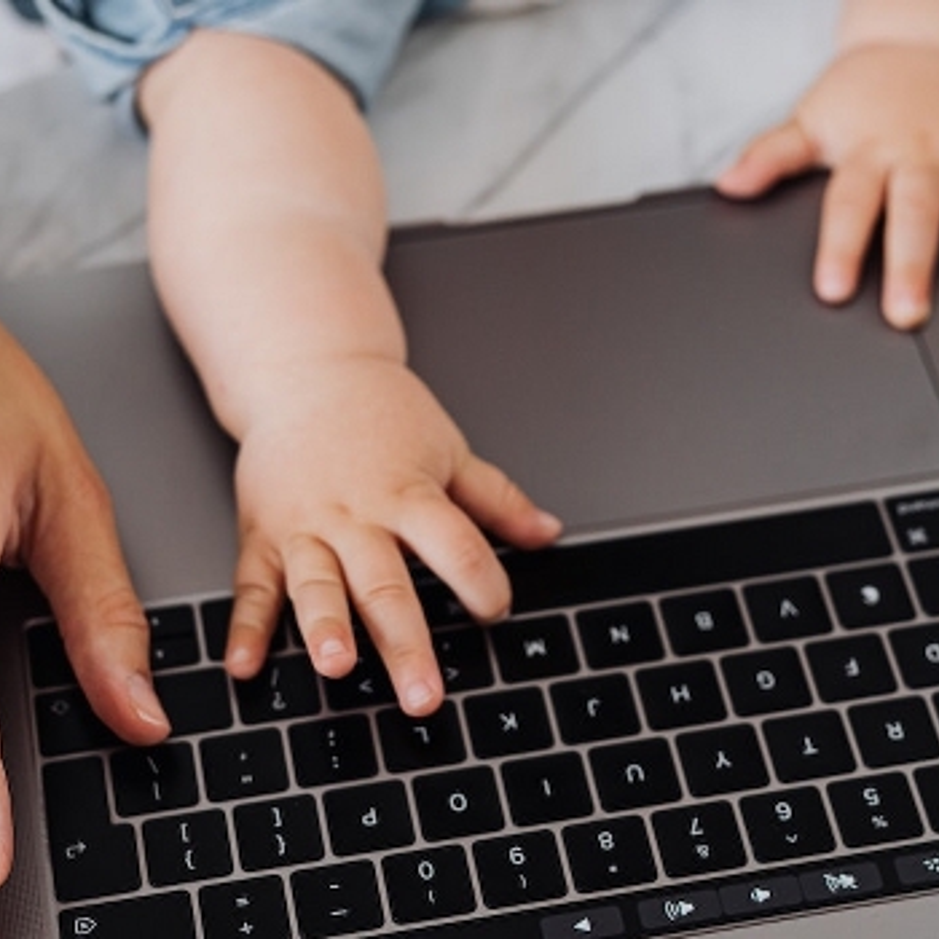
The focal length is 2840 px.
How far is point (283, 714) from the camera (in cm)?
60.3
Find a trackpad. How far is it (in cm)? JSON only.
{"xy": [666, 358], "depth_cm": 66.4}
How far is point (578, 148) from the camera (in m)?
0.735
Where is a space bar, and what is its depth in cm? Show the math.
Position in the image: (696, 556)
Opposite edges: (513, 583), (884, 527)
Size in the image = √((884 − 513)² + (583 − 527)²) = 375 px
Real size ≈ 8.3 cm
Depth = focal length × real size ÷ size in the image = 2840 × 8.3 ÷ 375 = 62.9 cm
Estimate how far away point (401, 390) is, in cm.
64.8
